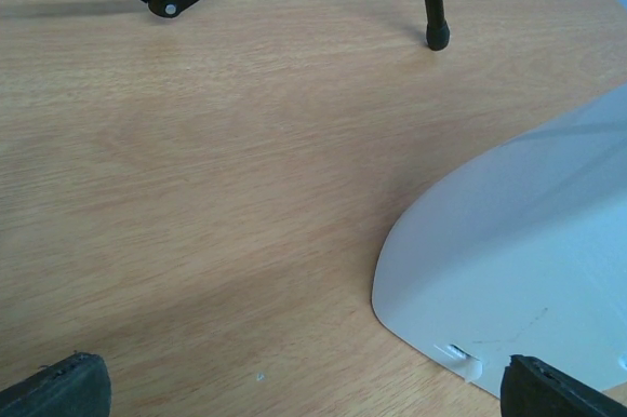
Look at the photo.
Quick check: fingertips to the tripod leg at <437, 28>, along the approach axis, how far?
11.8 inches
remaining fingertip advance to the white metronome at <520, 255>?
2.4 inches
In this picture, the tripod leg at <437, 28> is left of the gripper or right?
right
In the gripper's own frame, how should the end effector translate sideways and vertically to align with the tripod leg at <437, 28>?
right 4.0 inches and up 2.8 inches
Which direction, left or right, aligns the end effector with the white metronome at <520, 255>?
right
